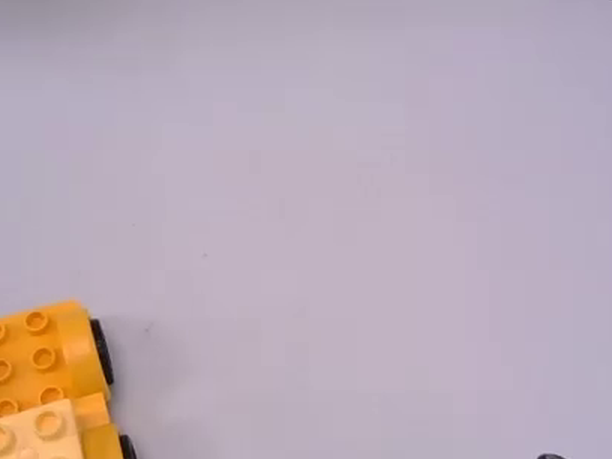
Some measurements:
1. Give me the range from the camera to pixel (266, 50). Answer in a sentence.
I'd say 0.352 meters.
2. Taking depth into account, what's the distance between pixel (191, 17) and pixel (78, 84)? Tell me briefly.
Somewhere around 0.086 meters.
3. What's the extra depth of pixel (191, 17) beyond pixel (516, 381)? Tell me briefly.
0.107 meters.
4. Compute the depth of pixel (173, 444) in camera coordinates. Tell me briefly.
Around 0.215 meters.
5. Which is nearer to the camera, would you say: pixel (68, 290) or pixel (353, 194)? Tell me briefly.
Looks like pixel (68, 290).
6. Along the viewing direction, how far away is pixel (78, 84)? Tell me briefly.
Roughly 0.316 meters from the viewpoint.
7. Quick check: how far is pixel (68, 290) from pixel (173, 444)? Answer in a sentence.
I get 0.082 meters.
8. In three-dimensional space, how far apart are pixel (353, 194) and pixel (266, 50)? Tell me briefly.
Roughly 0.112 meters in a straight line.
